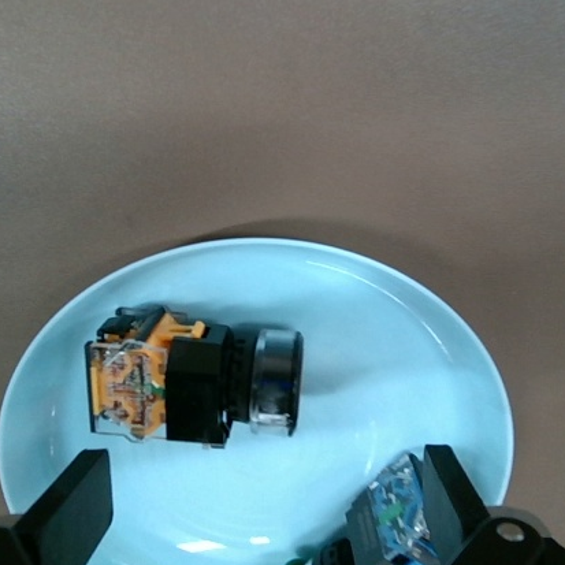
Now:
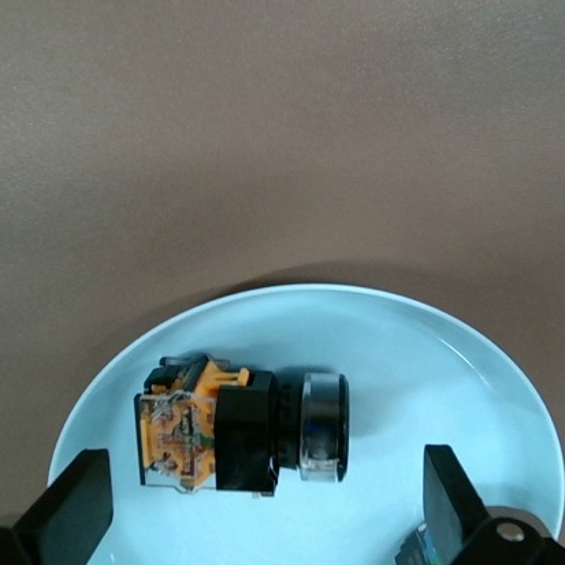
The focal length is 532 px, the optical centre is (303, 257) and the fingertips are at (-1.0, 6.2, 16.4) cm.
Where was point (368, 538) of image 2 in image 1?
[320, 493]
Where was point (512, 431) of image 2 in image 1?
[466, 398]
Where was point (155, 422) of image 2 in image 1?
[106, 370]
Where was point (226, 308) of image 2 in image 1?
[185, 259]
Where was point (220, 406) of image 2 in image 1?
[172, 357]
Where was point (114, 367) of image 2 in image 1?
[66, 314]
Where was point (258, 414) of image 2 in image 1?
[211, 366]
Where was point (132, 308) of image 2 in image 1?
[88, 256]
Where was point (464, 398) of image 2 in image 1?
[421, 364]
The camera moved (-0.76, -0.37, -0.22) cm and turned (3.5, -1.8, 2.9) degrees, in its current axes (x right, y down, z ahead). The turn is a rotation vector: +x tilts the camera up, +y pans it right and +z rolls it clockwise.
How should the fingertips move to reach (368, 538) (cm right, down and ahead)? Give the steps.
In image 1: (320, 493)
Lens distortion: small, but the point shifts too little to triangulate reliably
Depth ≈ 21.1 cm
Right of the camera = (x − centre x) × depth ÷ focal length = (368 − 303) × 21.1 ÷ 532 = 2.6 cm
Down from the camera = (y − centre y) × depth ÷ focal length = (538 − 257) × 21.1 ÷ 532 = 11.1 cm
From the fingertips = (right, down, depth) − fingertips = (2.6, 11.1, 21.1) − (-1.0, 6.2, 16.4) = (3.6, 4.9, 4.7) cm
If I closed now, would that point be between the fingertips? no
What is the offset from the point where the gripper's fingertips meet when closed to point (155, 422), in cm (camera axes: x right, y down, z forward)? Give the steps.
In image 1: (106, 370)
Lens distortion: small
Corrected for the turn = (106, 370) rotated by (-3.5, 1.8, -2.9) degrees = (129, 413)
Parallax in x = 129 − 155 = -26 px
Pixels from centre = 129 − 303 = -174 px
Depth = (focal length × move right − pixels from centre × move ahead) ÷ parallax = (532 × (-0.76) − (-174) × (-0.22)) ÷ (-26) = (-404.32 − 38.28) ÷ (-26) = -442.6 ÷ (-26) = 17.0 cm
Right of the camera = (x − centre x) × depth ÷ focal length = (155 − 303) × 17.0 ÷ 532 = -4.7 cm
Down from the camera = (y − centre y) × depth ÷ focal length = (422 − 257) × 17.0 ÷ 532 = 5.3 cm
From the fingertips = (right, down, depth) − fingertips = (-4.7, 5.3, 17.0) − (-1.0, 6.2, 16.4) = (-3.7, -0.9, 0.6) cm
If I closed now, would that point be between the fingertips? maybe
